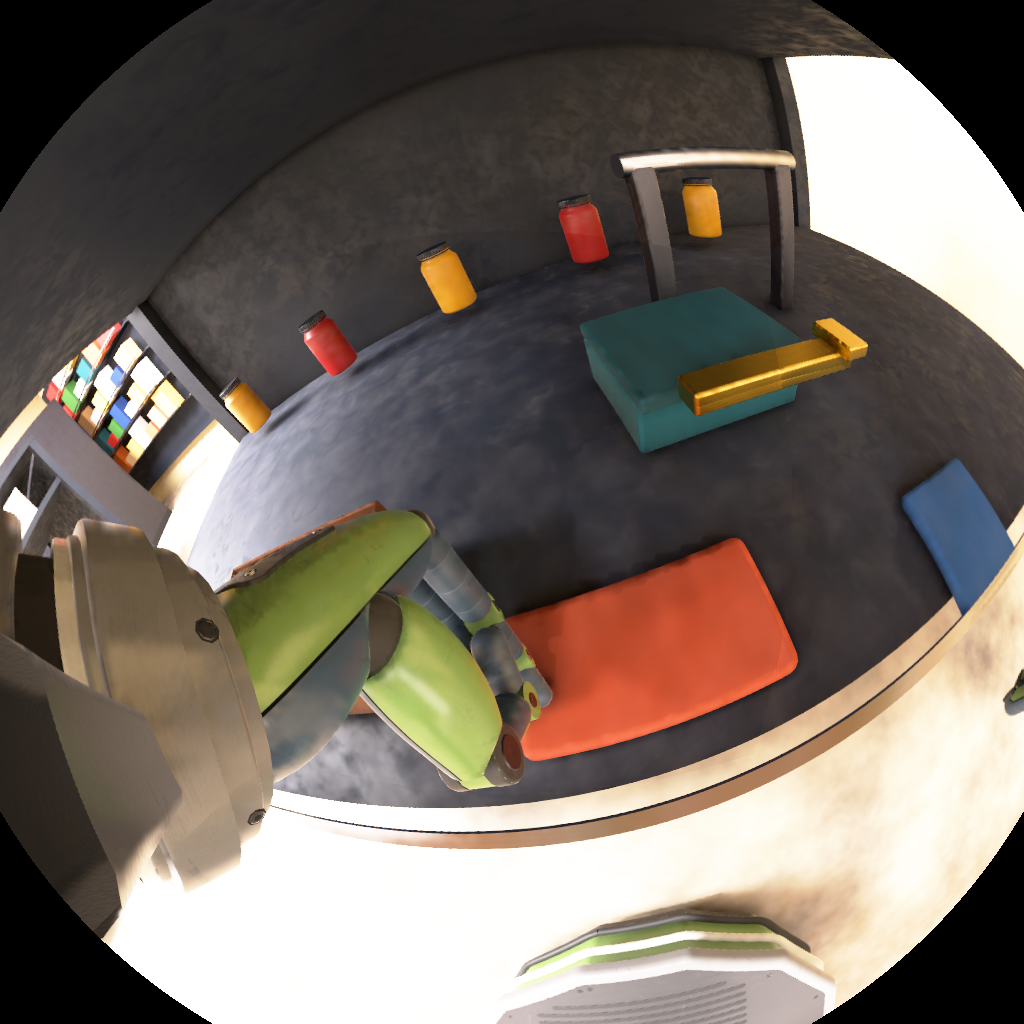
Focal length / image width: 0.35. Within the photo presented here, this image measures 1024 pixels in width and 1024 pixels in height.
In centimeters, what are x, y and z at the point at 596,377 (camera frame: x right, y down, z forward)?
(8.0, -12.7, 31.6)

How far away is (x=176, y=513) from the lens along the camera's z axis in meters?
2.683

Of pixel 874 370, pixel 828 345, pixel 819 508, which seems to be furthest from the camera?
pixel 874 370

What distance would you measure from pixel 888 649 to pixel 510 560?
268mm

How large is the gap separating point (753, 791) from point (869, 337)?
78.5 centimetres

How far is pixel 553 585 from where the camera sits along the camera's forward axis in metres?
0.229

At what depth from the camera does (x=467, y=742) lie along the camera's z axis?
3.08 inches

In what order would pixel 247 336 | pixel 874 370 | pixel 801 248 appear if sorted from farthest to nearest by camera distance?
pixel 247 336
pixel 801 248
pixel 874 370

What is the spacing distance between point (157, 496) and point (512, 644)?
6.114 meters

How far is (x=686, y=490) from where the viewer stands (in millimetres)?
232

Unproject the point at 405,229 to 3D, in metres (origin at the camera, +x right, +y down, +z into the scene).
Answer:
(-0.201, -0.533, 0.506)

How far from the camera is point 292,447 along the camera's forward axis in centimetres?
52.5

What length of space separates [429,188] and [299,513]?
60.5cm

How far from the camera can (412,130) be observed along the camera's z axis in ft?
1.145

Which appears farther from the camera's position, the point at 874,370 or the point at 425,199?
the point at 425,199

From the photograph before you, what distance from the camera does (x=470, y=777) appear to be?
0.267 feet

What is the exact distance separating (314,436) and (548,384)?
1.274 ft

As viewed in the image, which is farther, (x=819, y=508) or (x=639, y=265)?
(x=639, y=265)

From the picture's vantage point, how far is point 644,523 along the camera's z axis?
0.230 metres

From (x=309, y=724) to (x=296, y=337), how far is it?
83.4 centimetres

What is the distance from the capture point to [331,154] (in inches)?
13.64

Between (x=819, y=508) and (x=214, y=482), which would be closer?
(x=819, y=508)

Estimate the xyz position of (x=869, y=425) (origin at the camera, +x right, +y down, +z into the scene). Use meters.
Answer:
(0.309, -0.075, 0.191)
